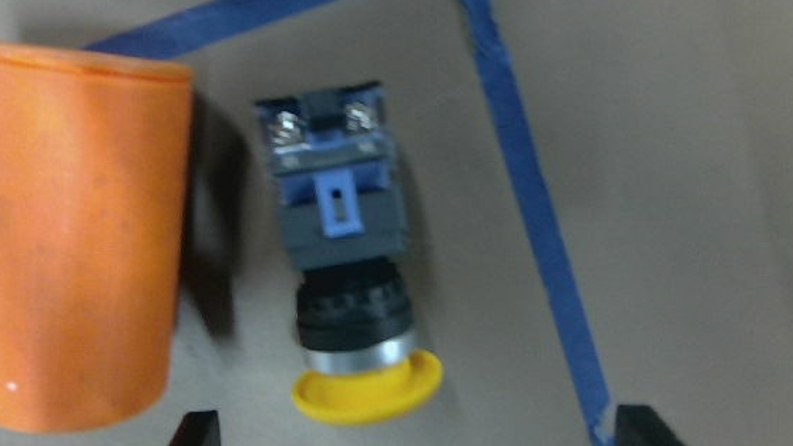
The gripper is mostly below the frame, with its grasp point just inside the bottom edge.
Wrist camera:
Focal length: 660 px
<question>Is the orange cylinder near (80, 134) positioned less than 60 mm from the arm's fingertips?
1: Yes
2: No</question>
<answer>2: No</answer>
